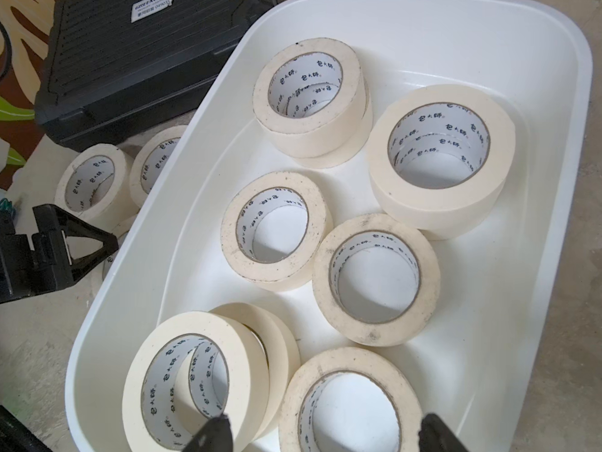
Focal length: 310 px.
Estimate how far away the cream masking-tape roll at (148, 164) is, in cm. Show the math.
Actual size ≈ 9.7 cm
Opposite edges: (131, 195), (170, 127)
Size in the image = sqrt((170 - 131)^2 + (195 - 127)^2) = 78 px
Depth = focal length * actual size / size in the image = 310 * 9.7 / 78 = 38.6 cm
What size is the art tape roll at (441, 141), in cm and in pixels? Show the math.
Actual size ≈ 12.3 cm
Opposite edges: (401, 221), (478, 90)
Size in the image = sqrt((478 - 401)^2 + (221 - 90)^2) = 152 px
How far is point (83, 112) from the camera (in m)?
0.410
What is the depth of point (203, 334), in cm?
25.5
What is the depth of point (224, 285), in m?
0.346
